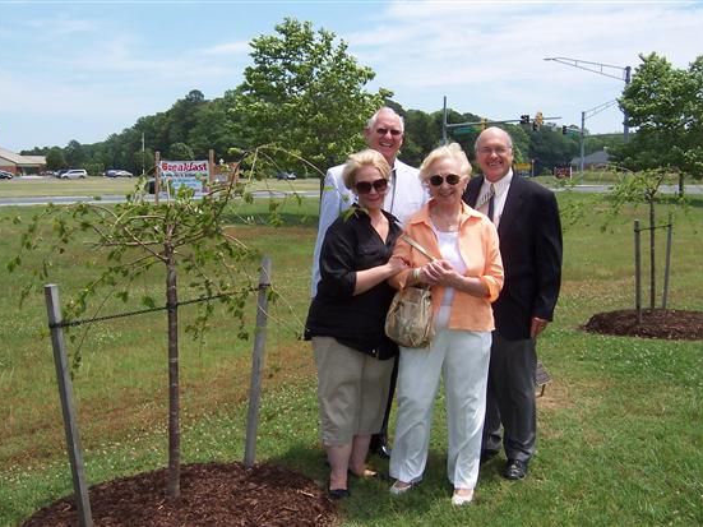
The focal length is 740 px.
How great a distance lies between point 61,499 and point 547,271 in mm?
3052

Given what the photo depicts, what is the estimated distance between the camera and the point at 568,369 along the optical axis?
23.4ft

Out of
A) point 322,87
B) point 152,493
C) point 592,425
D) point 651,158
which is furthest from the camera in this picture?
point 651,158

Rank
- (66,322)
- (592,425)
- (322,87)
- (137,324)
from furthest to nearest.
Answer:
(322,87) → (137,324) → (592,425) → (66,322)

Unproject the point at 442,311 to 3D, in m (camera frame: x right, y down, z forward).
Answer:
(0.49, 0.26, 3.99)

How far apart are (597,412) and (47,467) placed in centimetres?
404

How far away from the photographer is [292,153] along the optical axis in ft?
11.9

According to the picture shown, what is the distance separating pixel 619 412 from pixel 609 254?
1217 cm

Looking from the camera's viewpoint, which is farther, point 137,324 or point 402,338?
point 137,324

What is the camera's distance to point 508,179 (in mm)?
4390

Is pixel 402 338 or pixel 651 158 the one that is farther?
pixel 651 158

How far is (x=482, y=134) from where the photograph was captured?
4.33 meters

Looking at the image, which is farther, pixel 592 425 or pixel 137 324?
pixel 137 324

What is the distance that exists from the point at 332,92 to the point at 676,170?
1839cm

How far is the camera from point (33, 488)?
4520mm

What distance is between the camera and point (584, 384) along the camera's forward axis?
6.59m

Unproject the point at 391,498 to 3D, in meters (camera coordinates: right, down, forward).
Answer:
(0.22, 1.33, 4.20)

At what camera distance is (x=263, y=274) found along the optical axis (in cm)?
426

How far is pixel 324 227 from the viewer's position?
4276mm

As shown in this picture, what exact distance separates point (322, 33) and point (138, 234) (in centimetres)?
2421

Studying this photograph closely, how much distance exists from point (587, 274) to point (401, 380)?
1108 cm

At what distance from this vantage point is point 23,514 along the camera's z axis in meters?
4.15

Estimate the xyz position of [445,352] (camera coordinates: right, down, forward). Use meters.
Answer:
(0.52, 0.49, 4.07)
